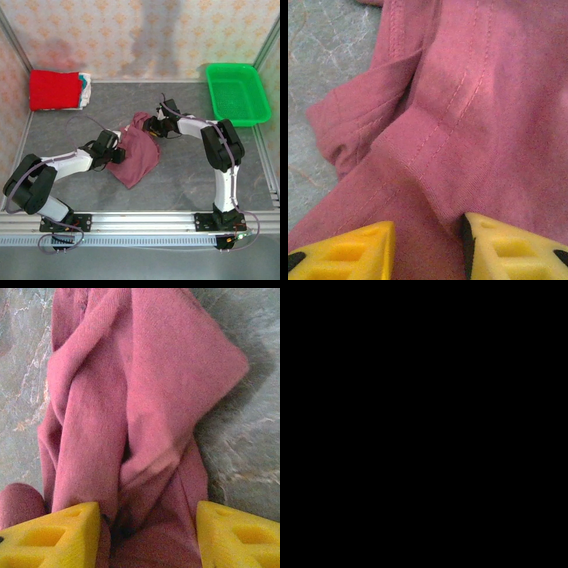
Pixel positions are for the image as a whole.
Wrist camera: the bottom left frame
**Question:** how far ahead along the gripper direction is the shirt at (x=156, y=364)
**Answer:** 1.2 cm.

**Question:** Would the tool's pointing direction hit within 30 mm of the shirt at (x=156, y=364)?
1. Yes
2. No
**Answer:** 2

